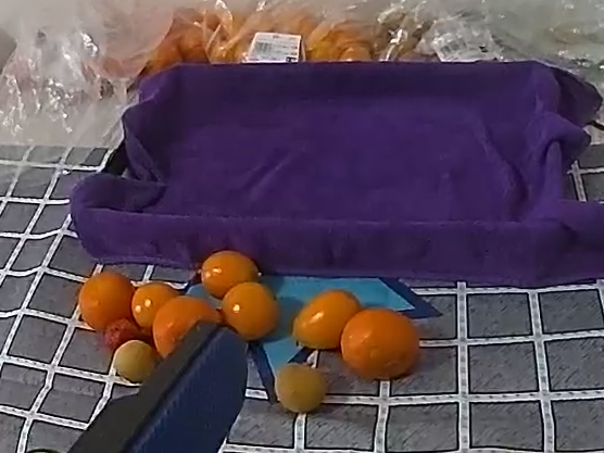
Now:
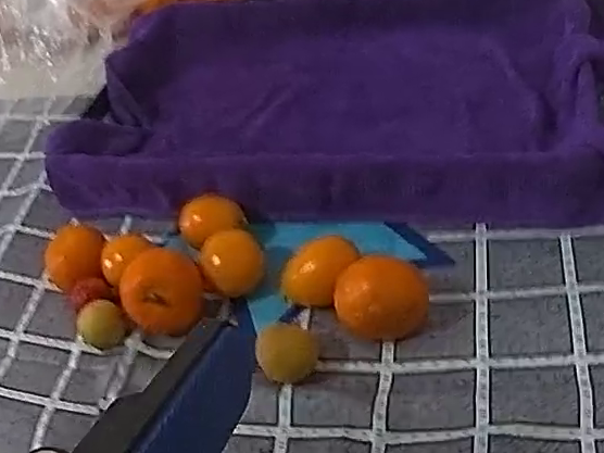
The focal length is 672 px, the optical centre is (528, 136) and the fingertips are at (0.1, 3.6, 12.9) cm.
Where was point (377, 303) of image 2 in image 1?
[377, 348]
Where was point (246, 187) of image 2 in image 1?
[257, 245]
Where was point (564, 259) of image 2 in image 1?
[531, 312]
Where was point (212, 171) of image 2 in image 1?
[227, 229]
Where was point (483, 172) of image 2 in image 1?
[463, 237]
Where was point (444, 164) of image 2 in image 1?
[430, 230]
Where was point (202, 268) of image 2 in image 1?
[224, 315]
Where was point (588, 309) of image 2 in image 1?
[551, 354]
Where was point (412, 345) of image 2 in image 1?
[404, 383]
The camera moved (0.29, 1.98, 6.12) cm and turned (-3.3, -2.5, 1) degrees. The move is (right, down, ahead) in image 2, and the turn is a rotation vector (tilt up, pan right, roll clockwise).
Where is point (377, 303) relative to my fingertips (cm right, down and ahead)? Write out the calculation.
Match in image 1: (377, 348)
Lens distortion: too large to triangulate
Depth by eye: about 27.3 cm
Right of the camera: about -6.4 cm
Down from the camera: about 7.1 cm
Offset = (right, down, depth) - fingertips = (-6.4, 7.1, 27.3) - (0.1, 3.6, 12.9) = (-6.5, 3.5, 14.4) cm
Would closing now pinch that exact spot? no
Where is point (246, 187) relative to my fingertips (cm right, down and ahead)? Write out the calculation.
Match in image 1: (257, 245)
Lens distortion: noticeable, but triangulation still works here
With the camera's turn undone = (257, 245) rotated by (3.3, 2.5, -1) degrees = (294, 208)
Shift in x = 294 - 246 = 48 px
Pixels from centre = 294 - 528 = -234 px
Depth = (focal length * move right - pixels from centre * move ahead) / shift = (672 * 0.29 - (-234) * 6.12) / 48 = (194.88 - (-1432.08)) / 48 = 1626.96 / 48 = 33.9 cm
Right of the camera: about -15.2 cm
Down from the camera: about 2.7 cm
Offset = (right, down, depth) - fingertips = (-15.2, 2.7, 33.9) - (0.1, 3.6, 12.9) = (-15.3, -0.9, 21.0) cm
Would closing now pinch that exact spot? no
